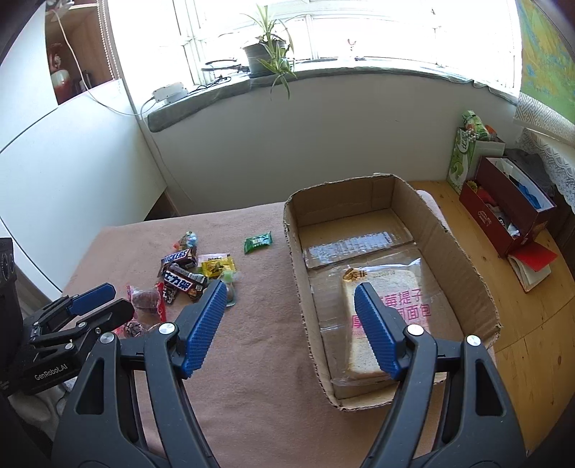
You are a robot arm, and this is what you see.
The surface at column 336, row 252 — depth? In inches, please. ~11.1 inches.
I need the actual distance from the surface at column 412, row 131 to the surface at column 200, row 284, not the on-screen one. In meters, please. ~0.769 meters.
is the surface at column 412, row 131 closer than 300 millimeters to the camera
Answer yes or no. No.
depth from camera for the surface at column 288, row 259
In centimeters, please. ~29.8 centimeters.
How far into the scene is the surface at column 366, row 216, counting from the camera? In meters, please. ~0.320 meters.
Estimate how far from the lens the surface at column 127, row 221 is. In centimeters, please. ~60.7 centimeters.
